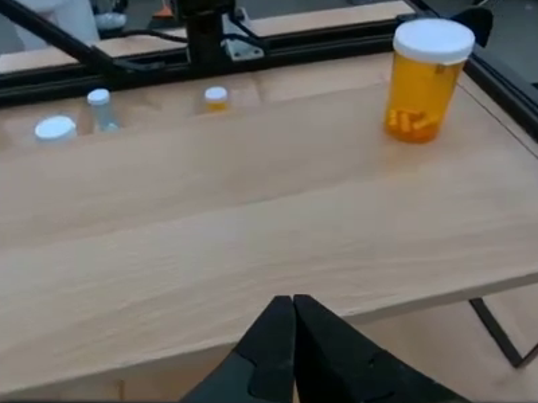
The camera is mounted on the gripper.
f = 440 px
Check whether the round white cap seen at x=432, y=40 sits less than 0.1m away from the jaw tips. No.
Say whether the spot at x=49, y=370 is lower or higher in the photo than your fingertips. Lower.
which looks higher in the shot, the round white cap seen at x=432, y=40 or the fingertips The round white cap seen at x=432, y=40.
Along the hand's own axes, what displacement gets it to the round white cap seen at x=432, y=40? Right: 0.095m, up: 0.074m and forward: 0.175m.
